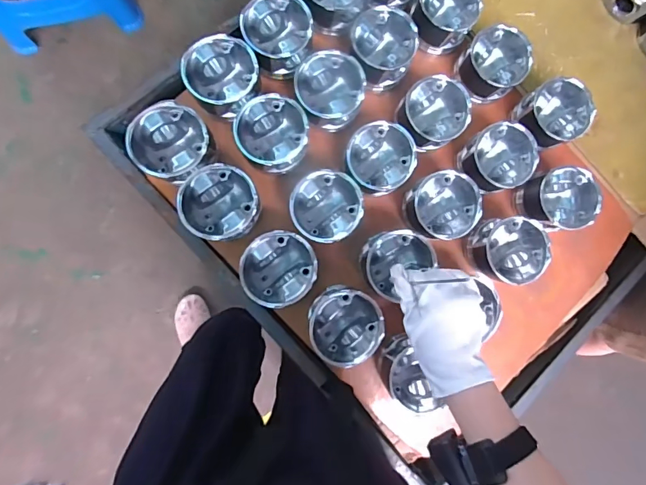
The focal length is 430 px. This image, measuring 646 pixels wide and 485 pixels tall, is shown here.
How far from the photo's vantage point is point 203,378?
2.229 feet

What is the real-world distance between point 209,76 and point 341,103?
180mm

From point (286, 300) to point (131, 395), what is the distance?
909 millimetres

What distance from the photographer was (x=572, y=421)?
1.443 meters

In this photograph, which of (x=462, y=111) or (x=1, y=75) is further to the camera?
(x=1, y=75)

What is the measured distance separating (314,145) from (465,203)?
0.792 feet

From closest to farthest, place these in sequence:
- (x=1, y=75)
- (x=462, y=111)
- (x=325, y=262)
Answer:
1. (x=462, y=111)
2. (x=325, y=262)
3. (x=1, y=75)

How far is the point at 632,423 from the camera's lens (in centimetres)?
143.5

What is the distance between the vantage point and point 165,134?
57.5 cm

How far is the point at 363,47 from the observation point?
0.581m

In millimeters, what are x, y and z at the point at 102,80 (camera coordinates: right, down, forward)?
(-669, -503, 1354)

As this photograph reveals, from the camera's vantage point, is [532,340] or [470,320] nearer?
[470,320]

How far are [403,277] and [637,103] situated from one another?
53.1 centimetres

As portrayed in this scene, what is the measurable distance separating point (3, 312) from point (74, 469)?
0.448m

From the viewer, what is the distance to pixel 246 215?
562 mm

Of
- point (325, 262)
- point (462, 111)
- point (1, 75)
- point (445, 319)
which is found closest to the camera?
point (445, 319)

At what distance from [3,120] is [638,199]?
1.530 metres

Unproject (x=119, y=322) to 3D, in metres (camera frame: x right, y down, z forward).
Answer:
(-0.547, 0.210, 1.274)

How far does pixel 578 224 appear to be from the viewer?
1.893ft

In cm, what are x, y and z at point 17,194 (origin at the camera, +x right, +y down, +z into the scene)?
(-80.7, -13.6, 123.9)

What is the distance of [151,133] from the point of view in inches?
22.08

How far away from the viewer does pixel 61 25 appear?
1.241 m
